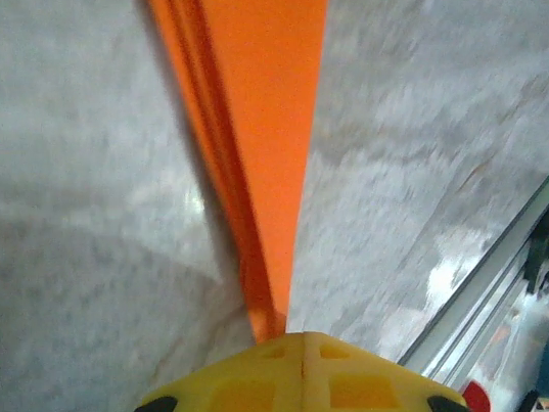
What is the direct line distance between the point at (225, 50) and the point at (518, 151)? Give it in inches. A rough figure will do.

8 inches

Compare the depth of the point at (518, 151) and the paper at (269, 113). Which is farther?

the point at (518, 151)

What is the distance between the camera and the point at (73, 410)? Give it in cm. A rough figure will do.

7 centimetres

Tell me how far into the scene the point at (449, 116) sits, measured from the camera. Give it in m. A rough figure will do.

0.13 metres

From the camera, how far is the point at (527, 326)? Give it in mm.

403 millimetres

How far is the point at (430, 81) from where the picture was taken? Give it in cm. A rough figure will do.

12 centimetres

